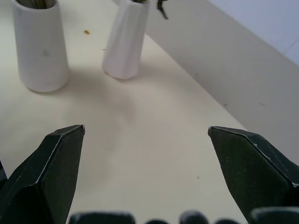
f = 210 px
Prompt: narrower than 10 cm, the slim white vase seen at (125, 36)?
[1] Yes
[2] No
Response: [1]

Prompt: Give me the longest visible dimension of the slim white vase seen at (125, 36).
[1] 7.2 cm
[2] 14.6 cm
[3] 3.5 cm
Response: [2]

